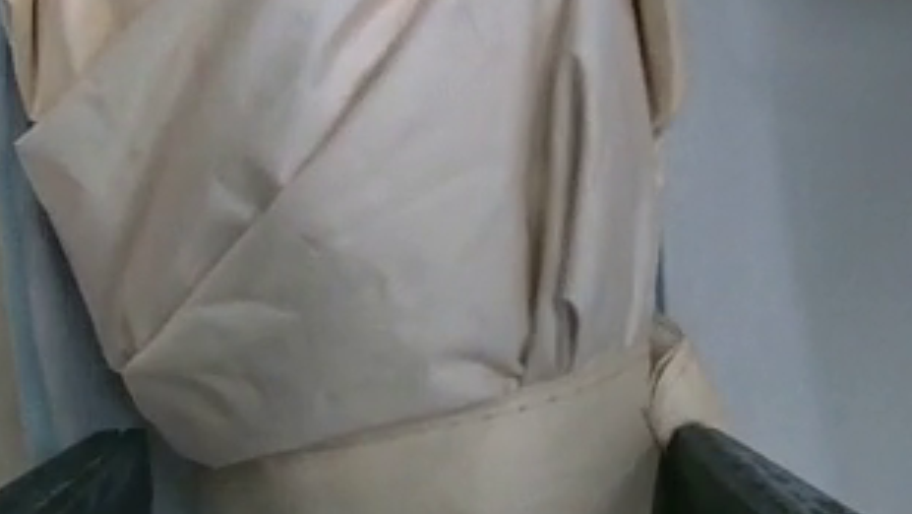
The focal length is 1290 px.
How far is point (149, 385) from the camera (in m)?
0.12
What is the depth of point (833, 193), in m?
0.20
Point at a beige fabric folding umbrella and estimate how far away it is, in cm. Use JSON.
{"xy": [340, 22], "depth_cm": 11.9}
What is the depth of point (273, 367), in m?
0.12
